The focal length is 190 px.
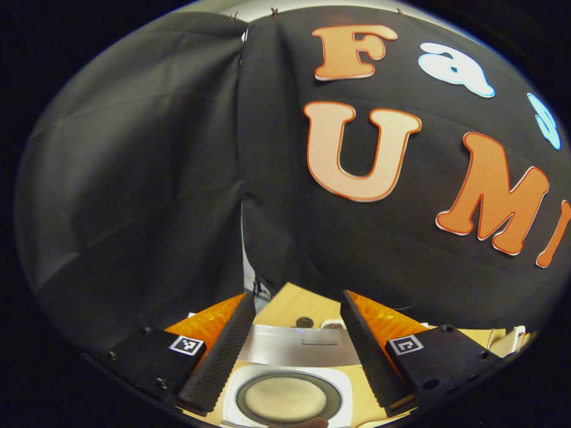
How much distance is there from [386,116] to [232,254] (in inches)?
36.11

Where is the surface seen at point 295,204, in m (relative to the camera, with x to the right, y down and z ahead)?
(0.040, -0.041, 0.732)

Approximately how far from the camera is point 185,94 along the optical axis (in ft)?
1.383

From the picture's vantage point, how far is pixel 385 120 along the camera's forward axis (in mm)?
373

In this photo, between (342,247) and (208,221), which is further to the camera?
(208,221)

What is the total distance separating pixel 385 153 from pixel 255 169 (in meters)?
0.503

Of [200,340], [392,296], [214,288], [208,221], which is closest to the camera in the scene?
[200,340]

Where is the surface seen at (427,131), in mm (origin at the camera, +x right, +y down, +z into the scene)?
(331, -228, 314)

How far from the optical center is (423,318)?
45.6 centimetres

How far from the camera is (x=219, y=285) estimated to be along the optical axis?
897mm

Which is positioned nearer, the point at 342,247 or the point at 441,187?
the point at 441,187

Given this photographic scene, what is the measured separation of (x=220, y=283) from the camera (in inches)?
35.74

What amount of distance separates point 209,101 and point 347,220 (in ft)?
2.140

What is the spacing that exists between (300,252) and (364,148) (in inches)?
21.09

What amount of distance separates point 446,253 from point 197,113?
2.927 ft

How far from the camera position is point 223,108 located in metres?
0.574

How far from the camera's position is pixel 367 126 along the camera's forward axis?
41.2cm

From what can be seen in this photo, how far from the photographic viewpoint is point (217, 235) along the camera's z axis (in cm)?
77.9

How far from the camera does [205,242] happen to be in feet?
2.378

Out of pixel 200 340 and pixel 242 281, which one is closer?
pixel 200 340

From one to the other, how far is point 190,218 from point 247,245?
421mm

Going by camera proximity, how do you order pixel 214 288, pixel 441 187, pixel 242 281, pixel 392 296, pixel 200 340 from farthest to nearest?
pixel 242 281 > pixel 214 288 > pixel 392 296 > pixel 441 187 > pixel 200 340

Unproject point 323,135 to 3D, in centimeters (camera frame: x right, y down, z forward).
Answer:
(10.7, -26.4, 50.7)
